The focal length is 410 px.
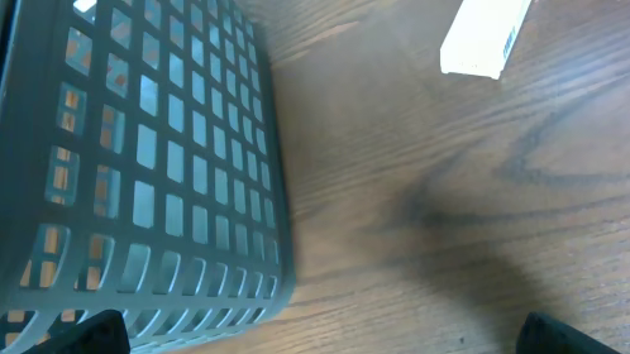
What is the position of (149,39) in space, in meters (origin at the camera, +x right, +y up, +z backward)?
(-0.105, 0.087, -0.263)

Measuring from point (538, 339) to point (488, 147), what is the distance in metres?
0.261

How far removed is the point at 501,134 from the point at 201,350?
33.3 centimetres

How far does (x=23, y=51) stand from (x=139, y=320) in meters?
0.135

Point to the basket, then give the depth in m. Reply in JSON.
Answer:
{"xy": [165, 148], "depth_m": 0.239}

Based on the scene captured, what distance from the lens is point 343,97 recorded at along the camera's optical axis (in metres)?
0.408

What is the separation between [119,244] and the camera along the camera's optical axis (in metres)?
0.190

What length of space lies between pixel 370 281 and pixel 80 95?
244mm

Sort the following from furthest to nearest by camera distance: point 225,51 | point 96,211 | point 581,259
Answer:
point 225,51 > point 581,259 > point 96,211

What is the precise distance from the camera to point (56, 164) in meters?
0.169

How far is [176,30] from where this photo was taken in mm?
295

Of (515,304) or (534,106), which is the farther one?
(534,106)

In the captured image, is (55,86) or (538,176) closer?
(55,86)

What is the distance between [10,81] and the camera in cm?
15.4

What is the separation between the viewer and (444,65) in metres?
0.358

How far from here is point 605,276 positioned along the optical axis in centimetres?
25.9

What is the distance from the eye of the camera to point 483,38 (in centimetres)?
33.5

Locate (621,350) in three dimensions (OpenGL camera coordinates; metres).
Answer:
(0.187, -0.106, -0.244)
